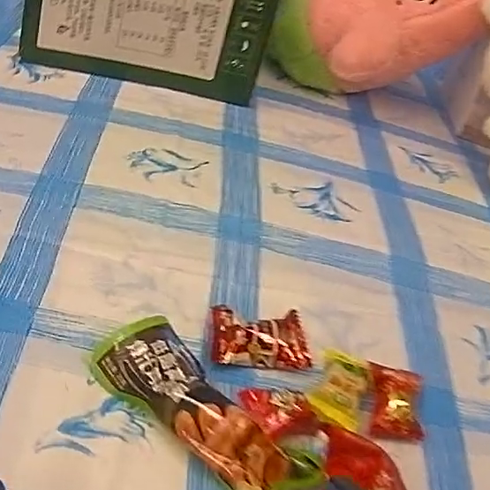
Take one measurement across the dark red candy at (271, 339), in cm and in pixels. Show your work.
Physical span ≈ 5.3 cm
Endpoints: (209, 336), (307, 341)
Span in pixels = sqrt((307 - 209)^2 + (341 - 336)^2) = 98 px
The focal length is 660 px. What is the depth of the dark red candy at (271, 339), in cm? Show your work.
Distance from the camera = focal length * physical span / span in pixels = 660 * 5.3 / 98 = 35.7 cm
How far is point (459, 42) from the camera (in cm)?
55.4
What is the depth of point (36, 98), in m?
0.491
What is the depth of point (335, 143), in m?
0.533
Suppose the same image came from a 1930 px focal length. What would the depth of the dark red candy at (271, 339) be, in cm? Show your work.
Distance from the camera = focal length * physical span / span in pixels = 1930 * 5.3 / 98 = 104.4 cm
